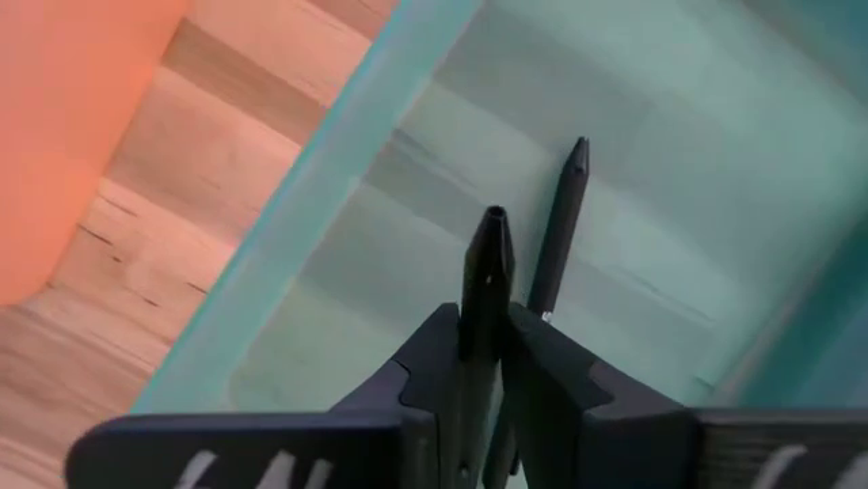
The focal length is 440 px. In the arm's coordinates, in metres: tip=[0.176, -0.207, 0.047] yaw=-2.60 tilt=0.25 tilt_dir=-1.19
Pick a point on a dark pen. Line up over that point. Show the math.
Dark pen: at (502, 462)
Spot straight below the gripper: (484, 320)
Gap right in the image ≈ 0.017 m
Gap up in the image ≈ -0.075 m
Image right, in the arm's axes = (cos(yaw), sin(yaw)) = (cos(-2.60), sin(-2.60)) = (-0.857, -0.516)
Image up, in the arm's axes = (-sin(yaw), cos(yaw)) = (0.516, -0.857)
Move = gap right × image right + gap up × image up = 0.017 × (-0.857, -0.516) + (-0.075) × (0.516, -0.857) = (-0.053, 0.056) m
Target = tip + move = (0.176, -0.207) + (-0.053, 0.056) = (0.123, -0.151) m
Length of the move = √((-0.053)² + 0.056²) = 0.077 m
Lined up before the move (within 0.02 m)? 0.077 ≥ 0.02, so no
